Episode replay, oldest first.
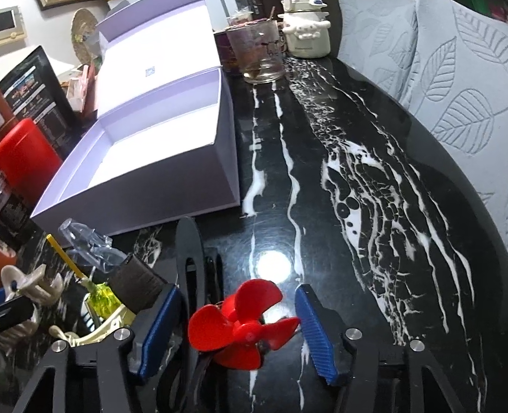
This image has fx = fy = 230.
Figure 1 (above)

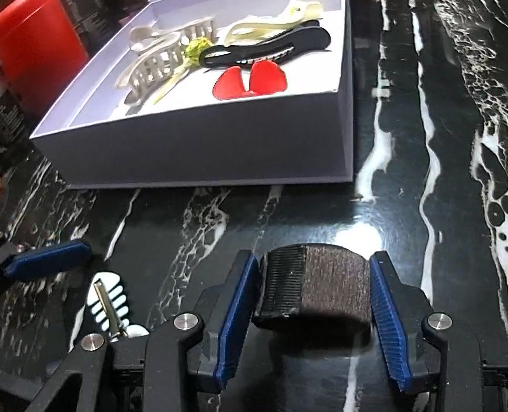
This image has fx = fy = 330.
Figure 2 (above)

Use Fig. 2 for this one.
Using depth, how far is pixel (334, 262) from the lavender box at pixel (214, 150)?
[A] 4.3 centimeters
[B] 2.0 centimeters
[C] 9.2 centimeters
[C] 9.2 centimeters
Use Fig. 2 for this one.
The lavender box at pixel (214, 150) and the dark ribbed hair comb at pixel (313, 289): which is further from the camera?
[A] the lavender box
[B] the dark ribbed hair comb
[A] the lavender box
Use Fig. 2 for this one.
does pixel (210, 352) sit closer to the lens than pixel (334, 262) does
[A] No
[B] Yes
[B] Yes
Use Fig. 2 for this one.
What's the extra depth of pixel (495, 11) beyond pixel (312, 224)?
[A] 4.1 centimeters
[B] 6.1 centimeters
[B] 6.1 centimeters
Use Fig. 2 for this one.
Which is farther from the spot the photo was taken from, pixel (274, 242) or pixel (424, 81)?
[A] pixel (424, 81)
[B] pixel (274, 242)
[A] pixel (424, 81)
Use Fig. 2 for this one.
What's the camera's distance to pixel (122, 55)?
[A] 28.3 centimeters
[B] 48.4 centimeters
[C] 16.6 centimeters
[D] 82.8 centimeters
[A] 28.3 centimeters
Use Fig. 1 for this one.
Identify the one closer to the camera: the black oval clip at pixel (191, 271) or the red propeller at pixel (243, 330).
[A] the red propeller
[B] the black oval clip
[A] the red propeller
